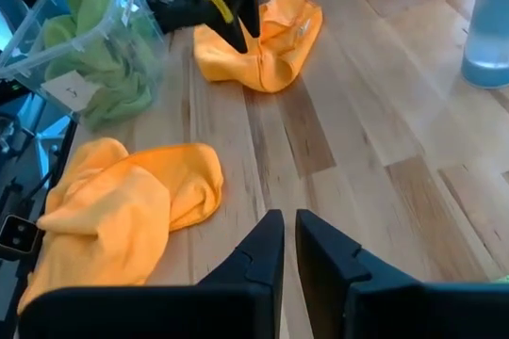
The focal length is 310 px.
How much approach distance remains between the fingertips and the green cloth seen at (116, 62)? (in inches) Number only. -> 14.6
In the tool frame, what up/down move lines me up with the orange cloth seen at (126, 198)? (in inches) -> down: 3.6
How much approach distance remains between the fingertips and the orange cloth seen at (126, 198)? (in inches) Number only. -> 8.2
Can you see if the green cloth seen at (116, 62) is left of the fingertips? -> Yep
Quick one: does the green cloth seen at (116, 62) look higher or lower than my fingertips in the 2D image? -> Higher
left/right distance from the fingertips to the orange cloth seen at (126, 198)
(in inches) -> left: 6.4
